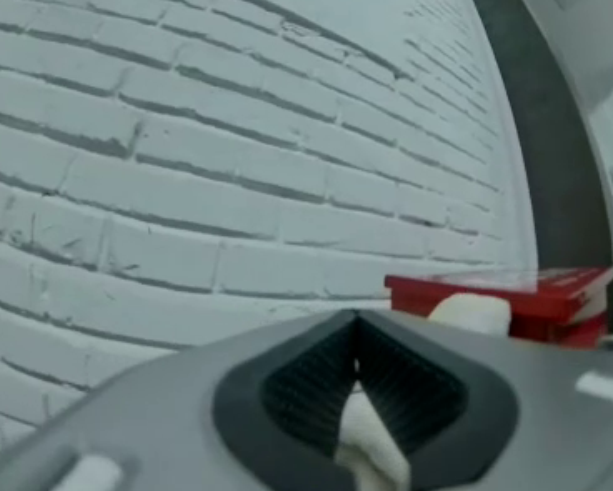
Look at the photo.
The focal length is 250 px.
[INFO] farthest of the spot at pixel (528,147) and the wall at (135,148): the spot at pixel (528,147)
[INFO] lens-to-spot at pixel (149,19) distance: 239 mm
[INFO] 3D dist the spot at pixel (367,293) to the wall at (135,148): 343 mm
